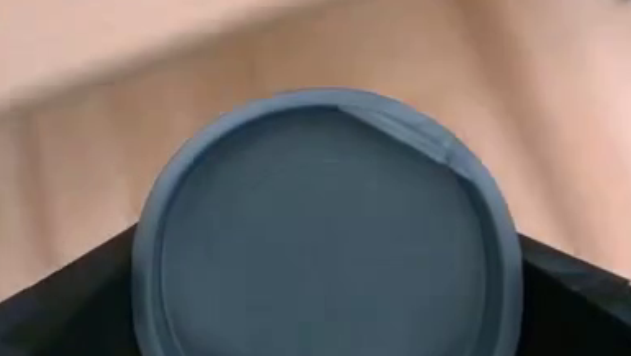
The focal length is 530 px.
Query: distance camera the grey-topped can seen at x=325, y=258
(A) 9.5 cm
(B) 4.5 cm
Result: (A)
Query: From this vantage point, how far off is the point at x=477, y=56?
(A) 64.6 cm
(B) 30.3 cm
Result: (B)
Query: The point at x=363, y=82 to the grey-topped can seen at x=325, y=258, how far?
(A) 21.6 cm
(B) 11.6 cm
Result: (A)
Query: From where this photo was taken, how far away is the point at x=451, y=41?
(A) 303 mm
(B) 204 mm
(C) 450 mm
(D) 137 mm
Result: (A)
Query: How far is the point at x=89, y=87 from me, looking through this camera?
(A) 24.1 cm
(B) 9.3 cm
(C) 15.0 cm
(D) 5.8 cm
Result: (C)
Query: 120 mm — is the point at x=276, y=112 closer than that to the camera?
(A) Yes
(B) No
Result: (A)
